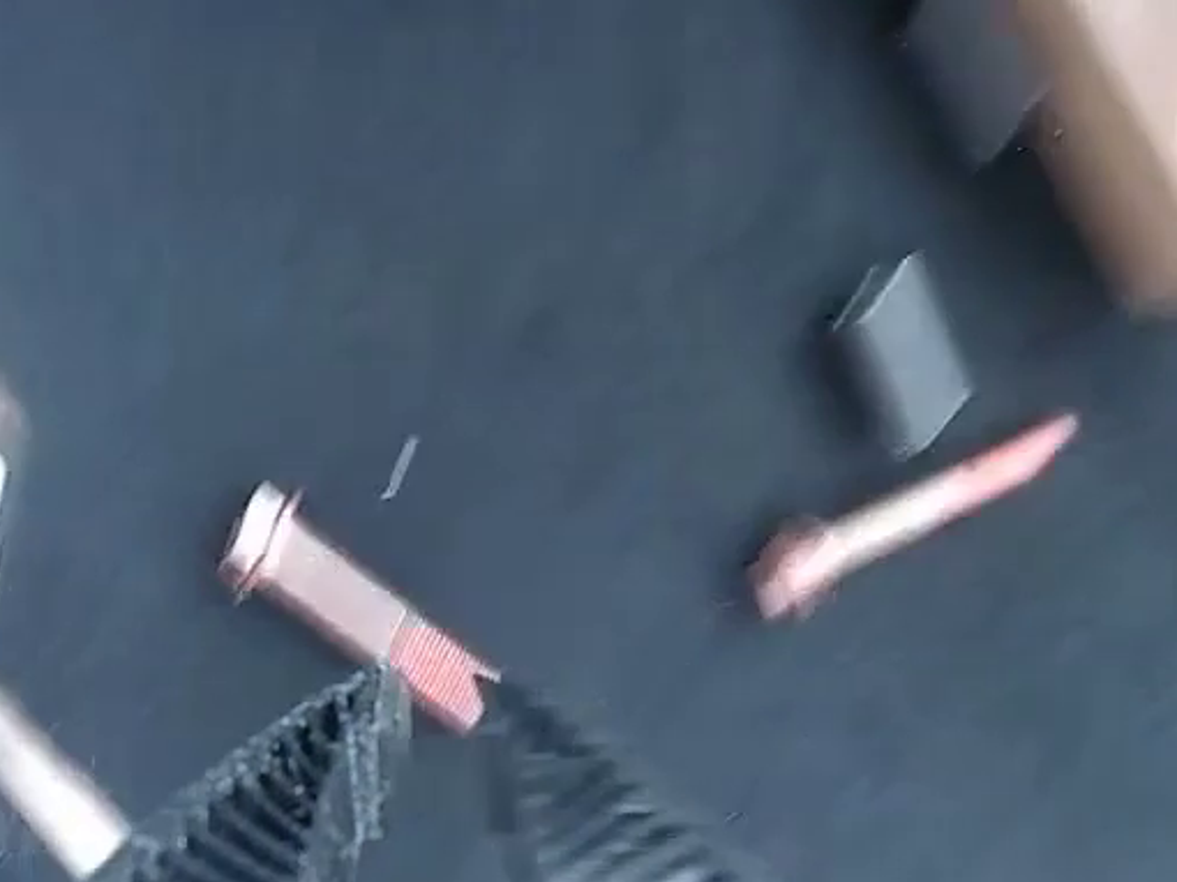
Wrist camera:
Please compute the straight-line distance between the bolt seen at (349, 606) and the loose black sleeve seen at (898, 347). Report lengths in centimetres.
14.7 centimetres

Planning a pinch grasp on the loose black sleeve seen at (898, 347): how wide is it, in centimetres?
2.4 centimetres

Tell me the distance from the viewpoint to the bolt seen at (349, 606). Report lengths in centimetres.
26.6 centimetres

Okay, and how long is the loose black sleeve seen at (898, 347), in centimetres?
4.4 centimetres

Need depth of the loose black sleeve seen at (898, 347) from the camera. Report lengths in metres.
0.249 metres

